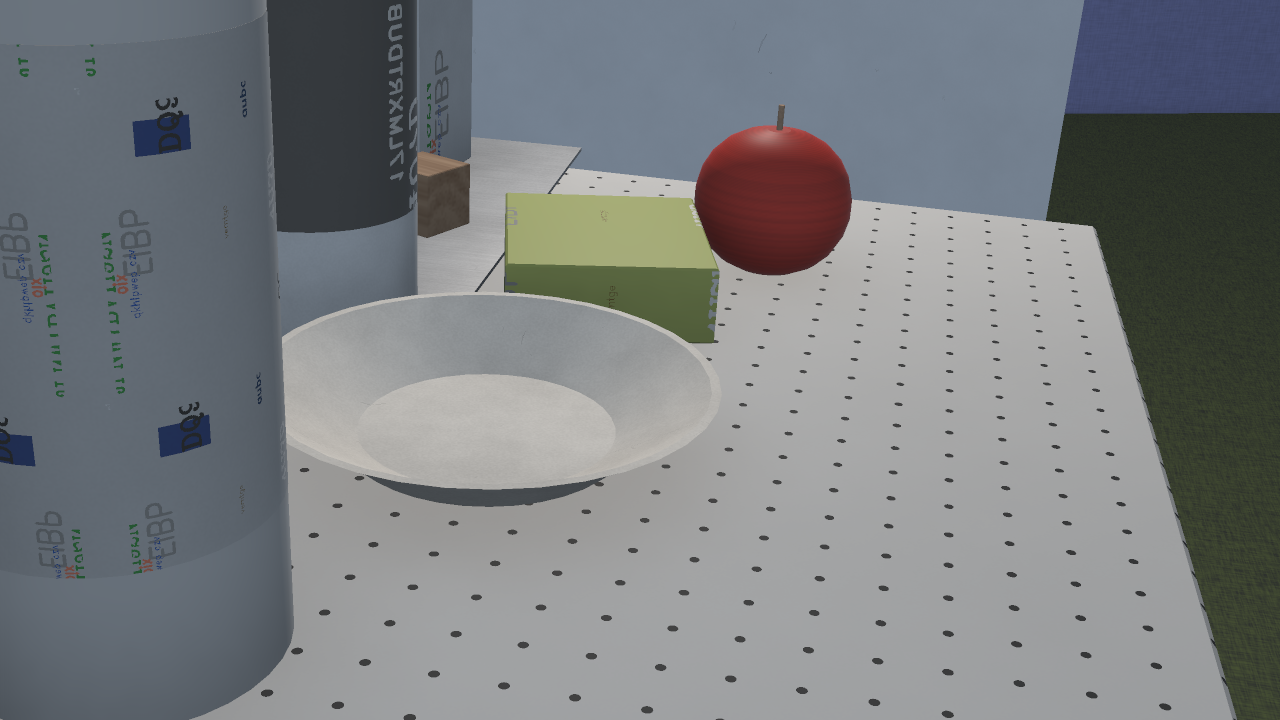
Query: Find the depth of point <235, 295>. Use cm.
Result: 30.1
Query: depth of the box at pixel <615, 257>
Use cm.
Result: 53.3
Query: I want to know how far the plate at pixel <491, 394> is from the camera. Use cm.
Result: 47.6
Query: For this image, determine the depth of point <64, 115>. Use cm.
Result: 26.5
